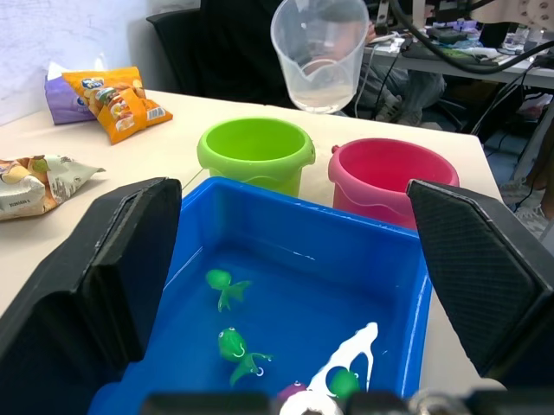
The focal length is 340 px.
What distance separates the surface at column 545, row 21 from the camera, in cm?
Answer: 29.0 centimetres.
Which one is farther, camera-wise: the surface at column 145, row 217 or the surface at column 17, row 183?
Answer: The surface at column 17, row 183.
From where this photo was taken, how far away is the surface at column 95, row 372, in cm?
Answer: 6.3 centimetres.
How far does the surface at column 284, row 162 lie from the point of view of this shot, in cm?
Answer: 31.7 centimetres.
